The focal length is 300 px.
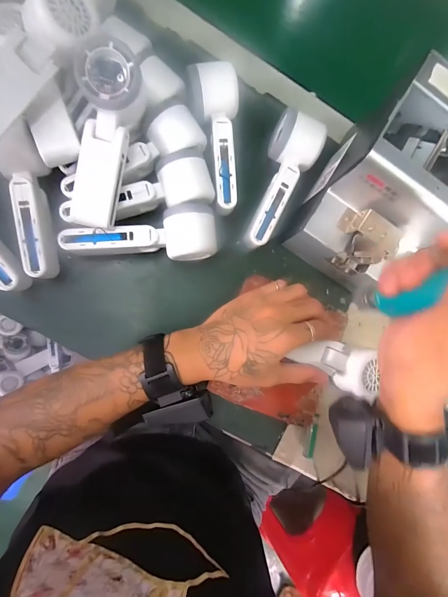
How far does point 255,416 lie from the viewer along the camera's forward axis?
38.7 centimetres

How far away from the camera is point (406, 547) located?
0.267 metres

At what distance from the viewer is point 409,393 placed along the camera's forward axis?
0.218 metres

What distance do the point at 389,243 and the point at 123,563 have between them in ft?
1.224

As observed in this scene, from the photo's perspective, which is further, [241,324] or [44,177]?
[44,177]

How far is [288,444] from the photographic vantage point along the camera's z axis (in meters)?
0.380

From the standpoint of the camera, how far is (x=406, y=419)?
0.751ft

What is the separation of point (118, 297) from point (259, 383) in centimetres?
19.2

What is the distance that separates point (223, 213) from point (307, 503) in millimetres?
1083

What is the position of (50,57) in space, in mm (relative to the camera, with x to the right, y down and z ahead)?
(-161, -224, 276)

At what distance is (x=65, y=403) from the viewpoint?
0.278 metres

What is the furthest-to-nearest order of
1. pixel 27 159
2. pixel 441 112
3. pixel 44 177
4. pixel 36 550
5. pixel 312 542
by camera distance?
pixel 312 542 → pixel 44 177 → pixel 27 159 → pixel 441 112 → pixel 36 550

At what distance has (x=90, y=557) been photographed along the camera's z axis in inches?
9.53

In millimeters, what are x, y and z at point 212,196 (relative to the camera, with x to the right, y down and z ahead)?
(-13, -117, 343)

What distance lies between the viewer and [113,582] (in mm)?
224

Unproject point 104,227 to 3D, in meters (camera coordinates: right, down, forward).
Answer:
(-0.121, -0.071, 0.302)

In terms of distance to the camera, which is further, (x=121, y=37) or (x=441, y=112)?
(x=121, y=37)

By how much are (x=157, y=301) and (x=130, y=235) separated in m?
0.084

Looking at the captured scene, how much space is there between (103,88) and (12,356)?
65.7 cm

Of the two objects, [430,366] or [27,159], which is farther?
[27,159]

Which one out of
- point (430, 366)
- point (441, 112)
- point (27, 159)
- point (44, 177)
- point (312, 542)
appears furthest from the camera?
point (312, 542)

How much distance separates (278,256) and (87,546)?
0.350m

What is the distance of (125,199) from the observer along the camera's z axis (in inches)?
12.60
